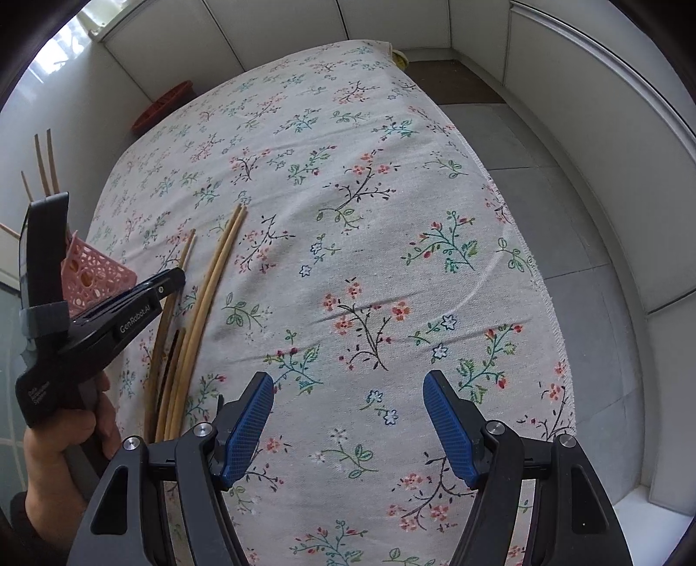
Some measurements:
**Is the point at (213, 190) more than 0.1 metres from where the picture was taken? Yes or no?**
yes

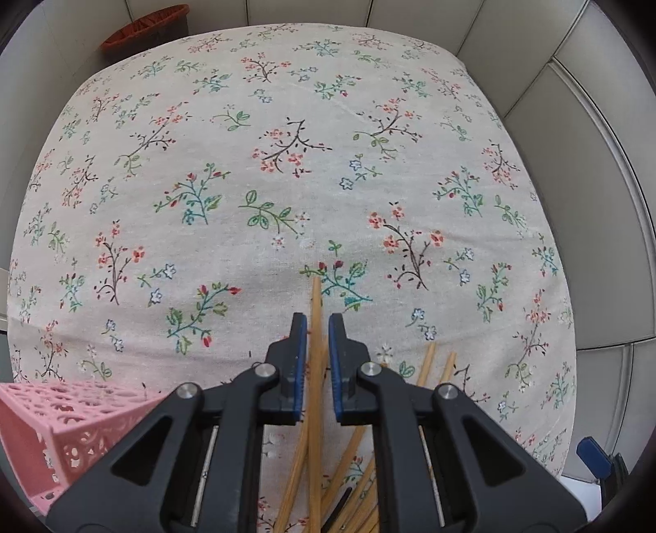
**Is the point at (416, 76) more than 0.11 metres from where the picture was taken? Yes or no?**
yes

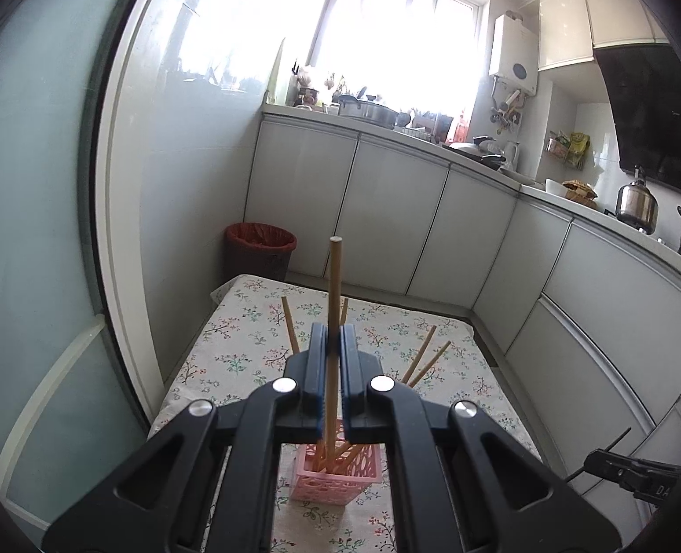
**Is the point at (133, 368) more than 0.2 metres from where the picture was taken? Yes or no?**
yes

